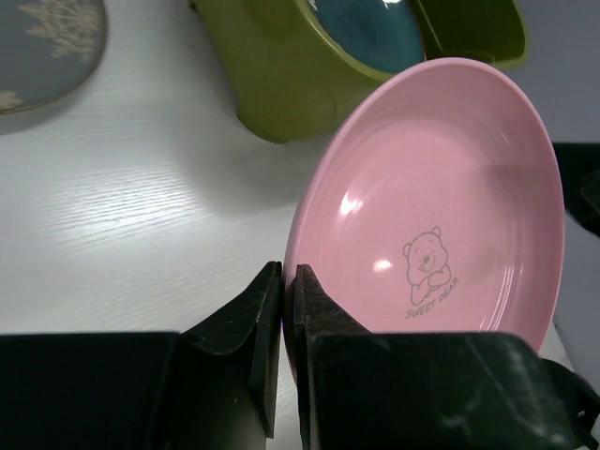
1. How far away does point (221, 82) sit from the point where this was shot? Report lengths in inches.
Approximately 15.9 inches
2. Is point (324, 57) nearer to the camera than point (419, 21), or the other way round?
Point (324, 57)
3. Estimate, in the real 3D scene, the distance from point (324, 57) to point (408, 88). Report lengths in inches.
Approximately 5.7 inches
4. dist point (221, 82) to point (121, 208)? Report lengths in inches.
Approximately 7.2 inches
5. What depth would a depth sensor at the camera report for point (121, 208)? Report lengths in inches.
Approximately 12.5 inches
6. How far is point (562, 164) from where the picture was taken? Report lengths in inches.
Approximately 10.0 inches
